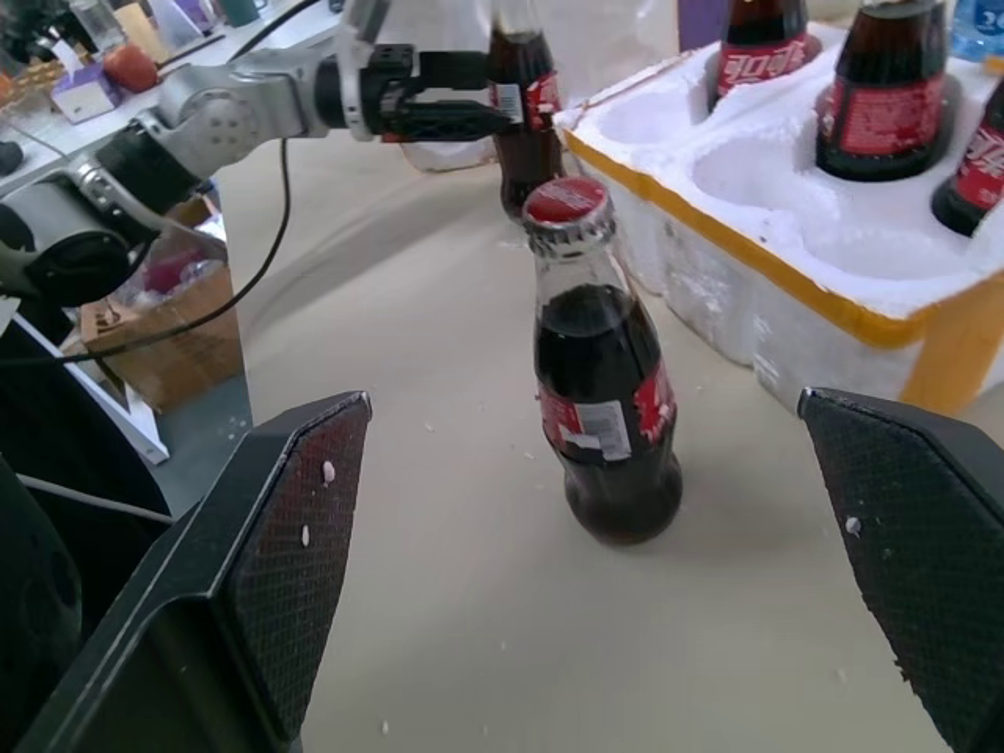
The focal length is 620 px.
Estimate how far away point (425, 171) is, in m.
0.608
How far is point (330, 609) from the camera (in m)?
0.080
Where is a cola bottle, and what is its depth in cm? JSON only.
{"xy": [607, 403], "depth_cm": 22.7}
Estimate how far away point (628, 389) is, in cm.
22.7
